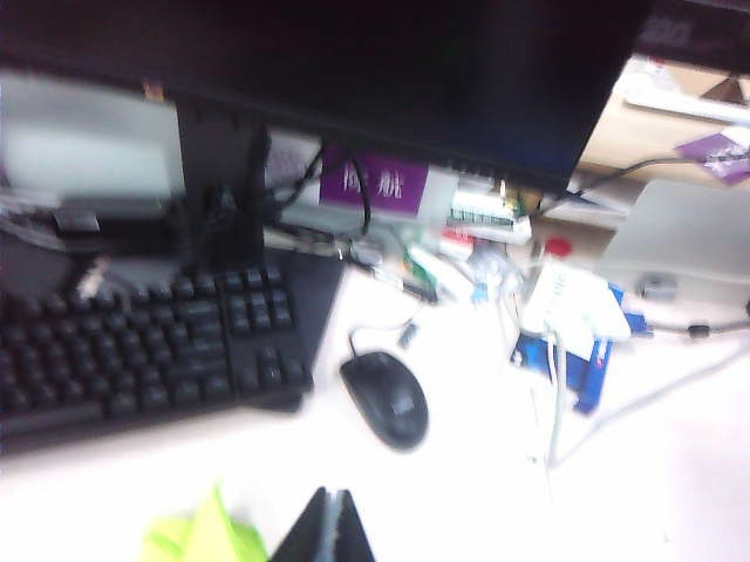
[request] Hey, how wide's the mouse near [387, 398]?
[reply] 2.3 in
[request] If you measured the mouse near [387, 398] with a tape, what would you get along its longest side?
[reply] 4.0 in
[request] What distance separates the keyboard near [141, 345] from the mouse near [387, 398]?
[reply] 8.7 in
